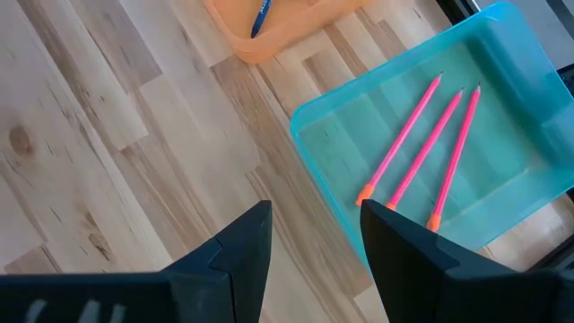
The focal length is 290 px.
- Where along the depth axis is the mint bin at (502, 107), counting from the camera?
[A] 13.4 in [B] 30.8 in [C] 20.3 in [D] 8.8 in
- A
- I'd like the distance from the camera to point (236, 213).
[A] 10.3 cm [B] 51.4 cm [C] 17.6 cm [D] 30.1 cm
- D
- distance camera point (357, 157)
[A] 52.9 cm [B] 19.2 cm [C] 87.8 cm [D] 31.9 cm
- D
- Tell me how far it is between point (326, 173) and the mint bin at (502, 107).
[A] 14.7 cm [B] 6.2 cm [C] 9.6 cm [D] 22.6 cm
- D
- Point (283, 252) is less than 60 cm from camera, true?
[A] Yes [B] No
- A
